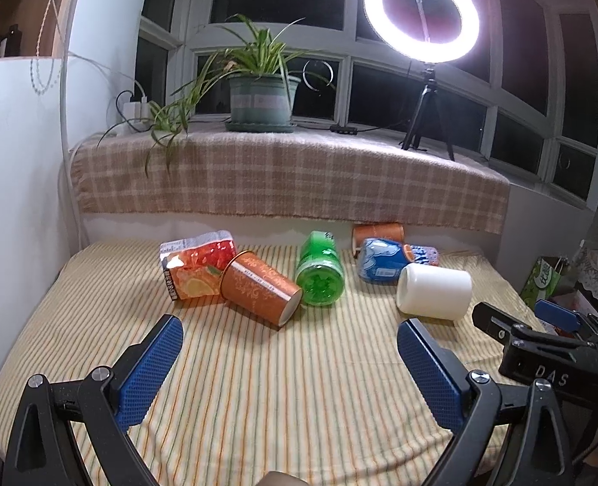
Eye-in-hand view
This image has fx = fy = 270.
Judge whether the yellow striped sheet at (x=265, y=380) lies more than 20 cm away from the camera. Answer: yes
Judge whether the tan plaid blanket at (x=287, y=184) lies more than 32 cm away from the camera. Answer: yes
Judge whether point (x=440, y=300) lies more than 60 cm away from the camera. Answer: no
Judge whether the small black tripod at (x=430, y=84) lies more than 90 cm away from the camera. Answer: no
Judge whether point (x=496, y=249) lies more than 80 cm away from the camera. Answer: no
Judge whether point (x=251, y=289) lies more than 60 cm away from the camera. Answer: no
